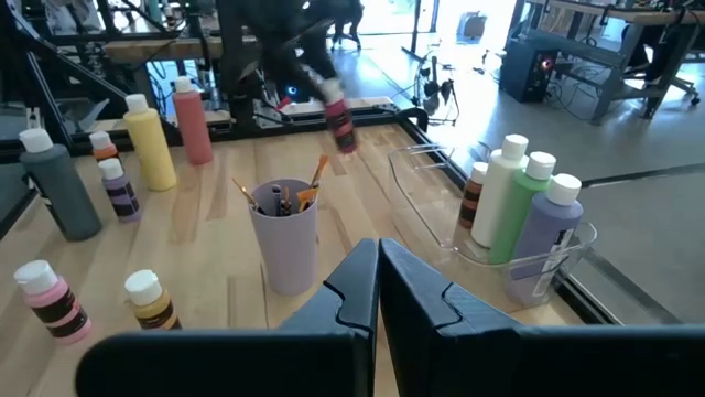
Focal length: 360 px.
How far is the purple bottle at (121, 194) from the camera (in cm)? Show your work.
Real size: about 10.1 cm
Edges: (107, 160), (133, 221)
Size in pixels = sqrt((133 - 107)^2 + (221 - 160)^2) = 66 px
Depth = focal length * real size / size in pixels = 360 * 10.1 / 66 = 55.1 cm
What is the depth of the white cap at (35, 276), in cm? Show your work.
Real size: about 3.2 cm
Edges: (26, 264), (45, 291)
Size in pixels = sqrt((45 - 26)^2 + (291 - 264)^2) = 33 px
Depth = focal length * real size / size in pixels = 360 * 3.2 / 33 = 34.9 cm
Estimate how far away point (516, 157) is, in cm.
43.8
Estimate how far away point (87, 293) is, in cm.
43.7
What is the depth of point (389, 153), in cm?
69.7
